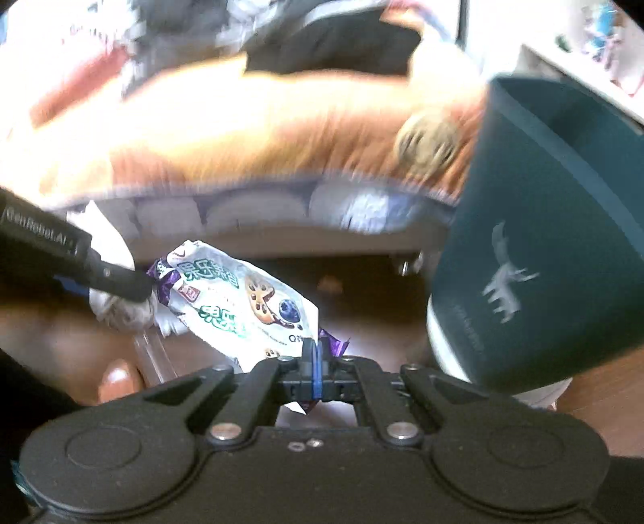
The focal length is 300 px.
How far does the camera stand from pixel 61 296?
0.67 metres

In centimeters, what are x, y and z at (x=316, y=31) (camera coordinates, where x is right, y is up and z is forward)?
(-0.2, 31.2, 29.0)

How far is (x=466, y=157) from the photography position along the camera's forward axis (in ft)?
0.93

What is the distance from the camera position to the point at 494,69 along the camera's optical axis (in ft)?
2.10

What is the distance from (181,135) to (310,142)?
148 millimetres

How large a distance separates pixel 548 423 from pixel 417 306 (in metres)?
0.55

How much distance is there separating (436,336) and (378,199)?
0.629 ft

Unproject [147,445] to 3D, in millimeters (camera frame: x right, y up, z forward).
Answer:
(-34, -34, 46)

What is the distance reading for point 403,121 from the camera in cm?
26.5

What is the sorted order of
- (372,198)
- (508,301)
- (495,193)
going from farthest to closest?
1. (372,198)
2. (508,301)
3. (495,193)

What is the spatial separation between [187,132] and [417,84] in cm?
26.1

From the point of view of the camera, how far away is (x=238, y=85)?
311 mm

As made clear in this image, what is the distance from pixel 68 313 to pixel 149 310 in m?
0.78

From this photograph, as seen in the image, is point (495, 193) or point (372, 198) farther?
point (372, 198)

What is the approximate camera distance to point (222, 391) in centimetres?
7.9

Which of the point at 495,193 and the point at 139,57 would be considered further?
the point at 139,57

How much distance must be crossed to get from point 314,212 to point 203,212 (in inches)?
5.52

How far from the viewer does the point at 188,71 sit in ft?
1.21

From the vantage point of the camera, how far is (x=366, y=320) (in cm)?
57.3

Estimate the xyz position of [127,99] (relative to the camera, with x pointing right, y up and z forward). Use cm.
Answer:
(-31.7, 29.3, 36.0)

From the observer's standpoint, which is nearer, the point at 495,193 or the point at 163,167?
the point at 495,193

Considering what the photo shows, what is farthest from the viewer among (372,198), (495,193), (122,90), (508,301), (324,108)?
(122,90)

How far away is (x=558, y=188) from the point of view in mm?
122
